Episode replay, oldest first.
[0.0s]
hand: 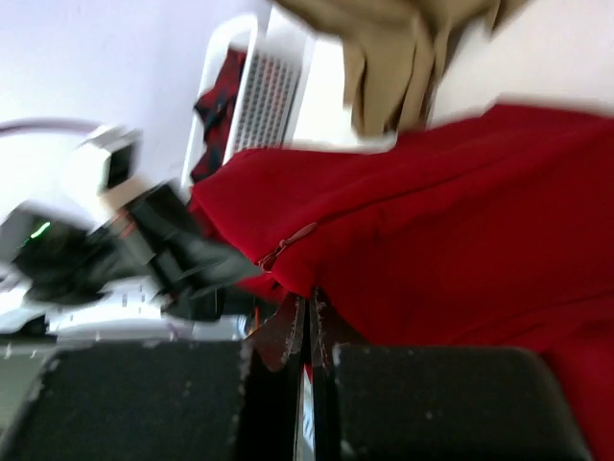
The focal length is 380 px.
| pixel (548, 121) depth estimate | 27.0 cm |
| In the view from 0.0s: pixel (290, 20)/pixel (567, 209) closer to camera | pixel (567, 209) |
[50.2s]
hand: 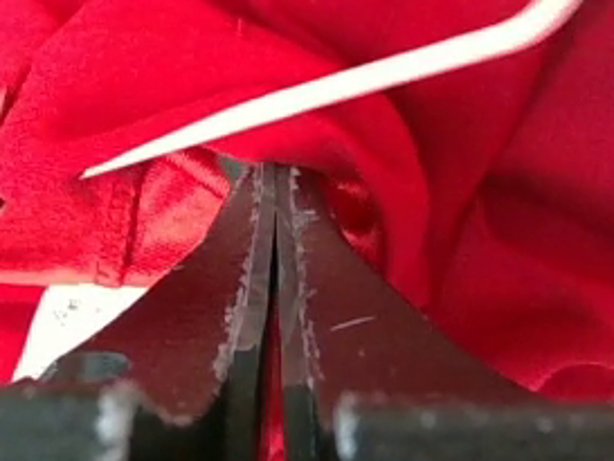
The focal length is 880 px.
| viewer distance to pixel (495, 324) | 19.8 cm |
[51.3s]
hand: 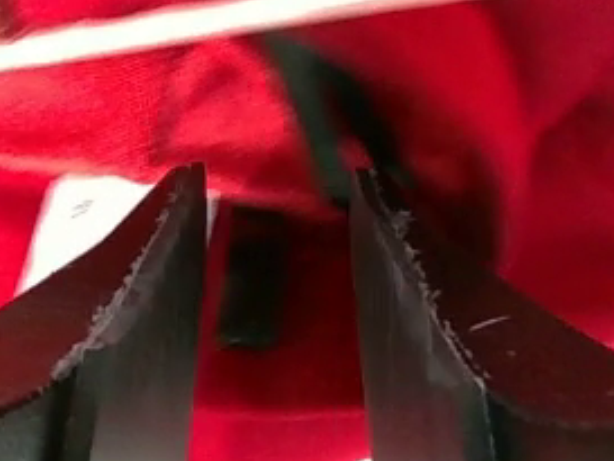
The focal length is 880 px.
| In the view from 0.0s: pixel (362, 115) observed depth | 45.4 cm |
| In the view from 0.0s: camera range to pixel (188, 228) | 33.3 cm |
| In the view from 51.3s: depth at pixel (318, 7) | 16.7 cm |
